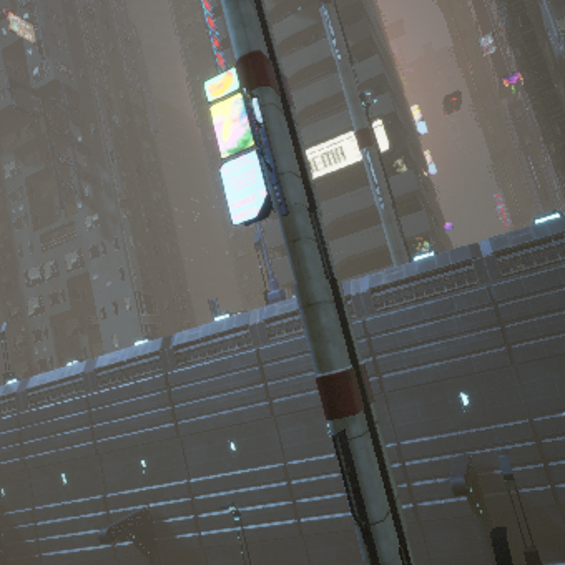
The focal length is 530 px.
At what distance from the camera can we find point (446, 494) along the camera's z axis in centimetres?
2420

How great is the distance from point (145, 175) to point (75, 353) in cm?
1985

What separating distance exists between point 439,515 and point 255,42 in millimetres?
21267

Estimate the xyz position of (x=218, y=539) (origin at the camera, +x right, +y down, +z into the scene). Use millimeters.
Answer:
(-3424, 13736, 28627)

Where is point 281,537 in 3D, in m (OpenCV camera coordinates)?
(-0.04, 12.97, 27.21)

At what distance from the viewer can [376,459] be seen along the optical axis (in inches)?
537

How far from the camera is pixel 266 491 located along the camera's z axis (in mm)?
27653

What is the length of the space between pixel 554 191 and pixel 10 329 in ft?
188

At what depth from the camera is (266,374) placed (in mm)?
27953

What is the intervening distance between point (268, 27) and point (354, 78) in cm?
1627

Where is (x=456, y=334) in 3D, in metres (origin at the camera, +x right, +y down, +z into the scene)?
(7.96, 2.40, 24.41)

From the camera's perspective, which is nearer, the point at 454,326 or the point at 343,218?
the point at 454,326

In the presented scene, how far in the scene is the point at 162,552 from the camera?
30.0 metres

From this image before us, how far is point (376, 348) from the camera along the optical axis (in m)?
25.7

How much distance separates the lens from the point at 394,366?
83.2 feet

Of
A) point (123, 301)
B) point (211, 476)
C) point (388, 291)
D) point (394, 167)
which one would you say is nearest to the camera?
point (388, 291)

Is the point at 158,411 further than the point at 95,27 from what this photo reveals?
No

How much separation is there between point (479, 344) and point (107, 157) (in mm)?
40833

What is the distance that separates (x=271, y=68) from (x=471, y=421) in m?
17.7

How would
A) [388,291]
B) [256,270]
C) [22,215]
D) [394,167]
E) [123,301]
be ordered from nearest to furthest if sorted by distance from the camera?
[388,291] < [394,167] < [123,301] < [22,215] < [256,270]

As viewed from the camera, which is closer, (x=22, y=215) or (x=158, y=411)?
(x=158, y=411)

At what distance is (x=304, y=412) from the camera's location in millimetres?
27257

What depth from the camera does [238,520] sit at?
908 inches
